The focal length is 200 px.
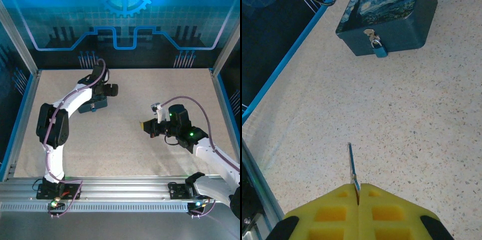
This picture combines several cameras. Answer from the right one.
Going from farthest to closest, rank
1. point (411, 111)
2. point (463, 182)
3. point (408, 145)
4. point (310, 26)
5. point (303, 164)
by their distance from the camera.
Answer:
1. point (310, 26)
2. point (303, 164)
3. point (411, 111)
4. point (408, 145)
5. point (463, 182)

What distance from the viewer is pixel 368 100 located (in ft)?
1.246

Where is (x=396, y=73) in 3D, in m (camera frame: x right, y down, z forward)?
(0.065, -0.087, 0.372)

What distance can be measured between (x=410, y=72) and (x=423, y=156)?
6.18 inches

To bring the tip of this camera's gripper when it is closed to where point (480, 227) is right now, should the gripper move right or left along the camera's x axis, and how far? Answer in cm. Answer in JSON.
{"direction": "right", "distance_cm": 12.9}

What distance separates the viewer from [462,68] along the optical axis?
30.6cm

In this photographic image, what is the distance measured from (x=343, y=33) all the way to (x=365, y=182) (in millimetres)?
293

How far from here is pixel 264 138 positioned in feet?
1.707

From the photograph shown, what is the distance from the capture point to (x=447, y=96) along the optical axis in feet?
0.980

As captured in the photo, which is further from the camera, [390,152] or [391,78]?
[391,78]

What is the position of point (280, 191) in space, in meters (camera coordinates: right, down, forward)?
(-0.170, 0.149, 0.398)

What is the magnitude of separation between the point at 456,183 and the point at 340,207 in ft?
0.710

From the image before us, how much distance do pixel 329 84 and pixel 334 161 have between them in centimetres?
19.7

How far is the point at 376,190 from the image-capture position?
0.271ft

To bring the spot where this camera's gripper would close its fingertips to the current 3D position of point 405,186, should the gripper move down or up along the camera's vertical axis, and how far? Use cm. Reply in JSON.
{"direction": "down", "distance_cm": 5.6}

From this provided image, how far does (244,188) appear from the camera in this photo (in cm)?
43.9

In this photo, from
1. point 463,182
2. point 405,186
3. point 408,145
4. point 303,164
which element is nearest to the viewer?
point 463,182

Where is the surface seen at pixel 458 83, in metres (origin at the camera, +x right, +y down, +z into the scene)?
(0.146, -0.055, 0.298)

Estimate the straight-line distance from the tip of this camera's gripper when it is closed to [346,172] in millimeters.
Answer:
249

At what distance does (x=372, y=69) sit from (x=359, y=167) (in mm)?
206

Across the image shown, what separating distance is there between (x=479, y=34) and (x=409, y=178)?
253mm

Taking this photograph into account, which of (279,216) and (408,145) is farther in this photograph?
(279,216)

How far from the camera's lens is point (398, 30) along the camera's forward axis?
0.344m

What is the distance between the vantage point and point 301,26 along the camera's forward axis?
0.715 meters

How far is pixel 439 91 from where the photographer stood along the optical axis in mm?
310

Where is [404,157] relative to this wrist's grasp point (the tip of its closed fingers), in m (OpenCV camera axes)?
(0.065, 0.020, 0.199)

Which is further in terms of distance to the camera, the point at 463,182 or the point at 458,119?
the point at 458,119
